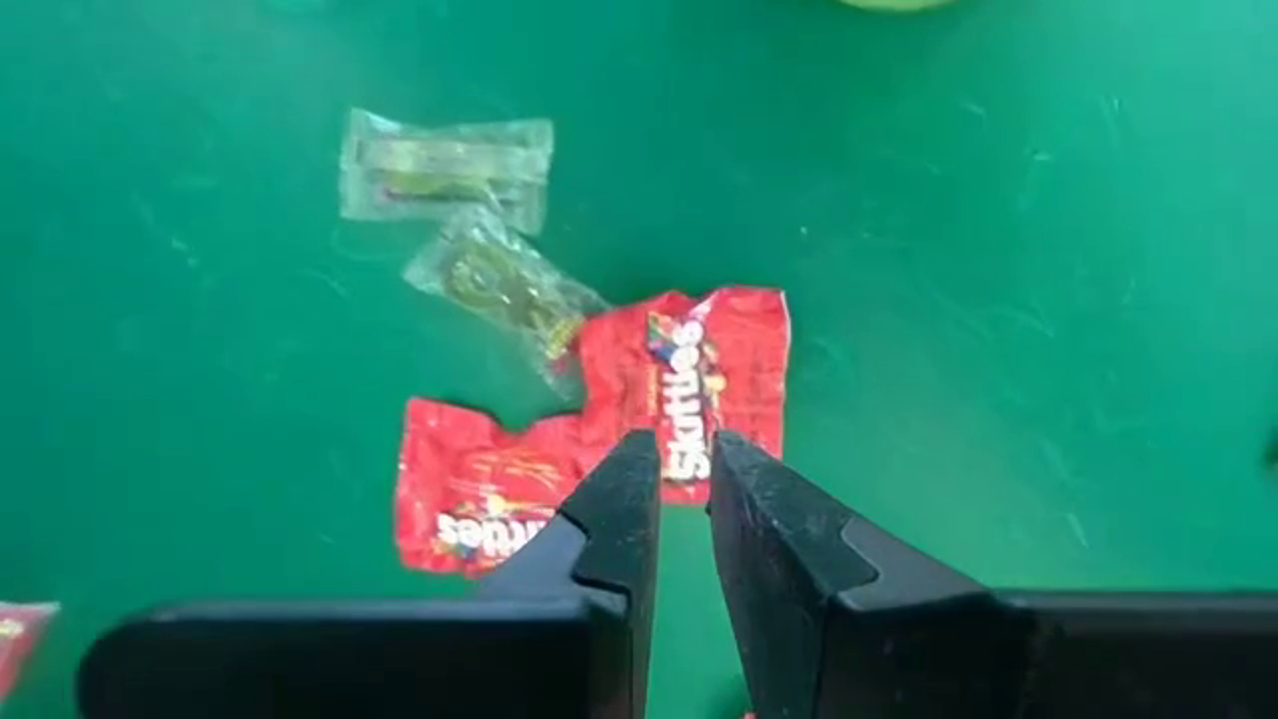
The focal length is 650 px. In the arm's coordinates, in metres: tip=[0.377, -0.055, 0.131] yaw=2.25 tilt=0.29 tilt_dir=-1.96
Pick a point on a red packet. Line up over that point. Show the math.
Red packet: pixel (685, 358)
Spot straight below the gripper: (714, 371)
Gap right in the image: about -0.010 m
Gap up in the image: about 0.005 m
Image right, in the arm's axes = (cos(yaw), sin(yaw)) = (cos(2.25), sin(2.25)) = (-0.628, 0.778)
Image up, in the arm's axes = (-sin(yaw), cos(yaw)) = (-0.778, -0.628)
Move = gap right * image right + gap up * image up = -0.010 * (-0.628, 0.778) + 0.005 * (-0.778, -0.628) = (0.002, -0.011) m
Goal = tip + move = (0.377, -0.055) + (0.002, -0.011) = (0.379, -0.066) m
Length of the move = sqrt(0.002^2 + (-0.011)^2) = 0.011 m
Lined up before moving (within 0.02 m)? 0.011 < 0.02, so yes
